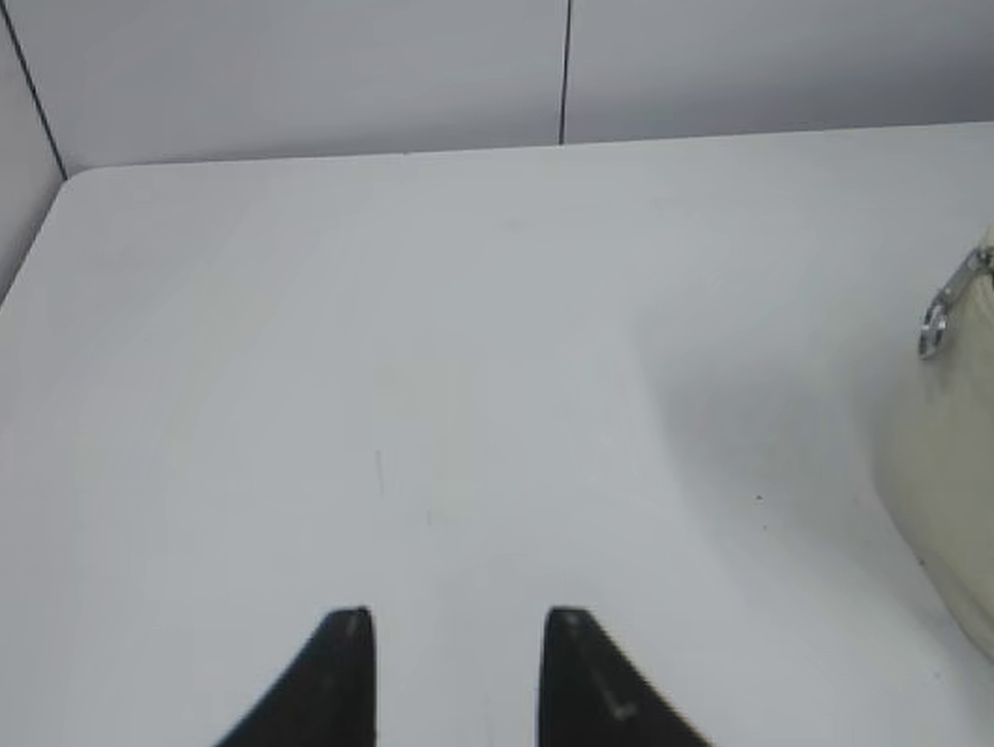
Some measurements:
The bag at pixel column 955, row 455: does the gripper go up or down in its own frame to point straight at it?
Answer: down
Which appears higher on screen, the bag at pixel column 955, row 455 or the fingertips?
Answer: the bag at pixel column 955, row 455
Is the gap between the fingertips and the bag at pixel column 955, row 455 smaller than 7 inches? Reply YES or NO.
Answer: NO
